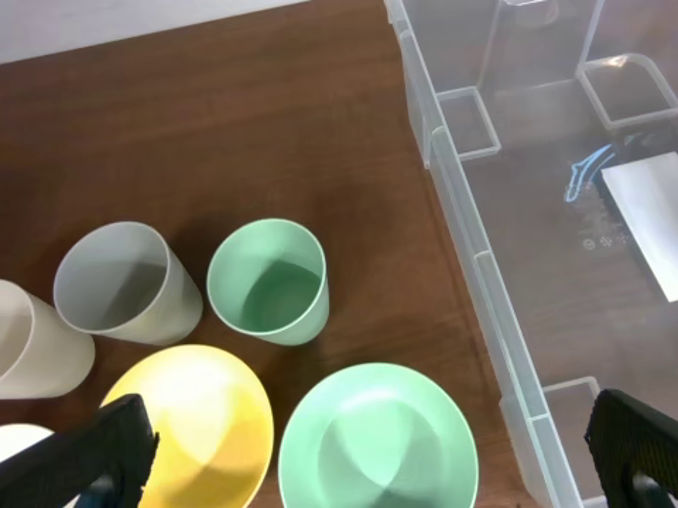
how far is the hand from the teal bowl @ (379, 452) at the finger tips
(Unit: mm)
247 millimeters
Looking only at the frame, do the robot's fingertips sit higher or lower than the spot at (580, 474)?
Higher
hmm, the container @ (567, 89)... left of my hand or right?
Right
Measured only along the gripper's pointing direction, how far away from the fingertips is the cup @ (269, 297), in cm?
24.3 centimeters
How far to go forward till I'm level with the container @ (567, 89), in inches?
15.5 inches
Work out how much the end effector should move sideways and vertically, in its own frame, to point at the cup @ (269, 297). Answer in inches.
Left by 3.3 inches and down by 4.7 inches
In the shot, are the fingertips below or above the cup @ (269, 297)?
Below
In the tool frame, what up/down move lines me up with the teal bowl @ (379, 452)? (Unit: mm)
Down by 192 millimeters
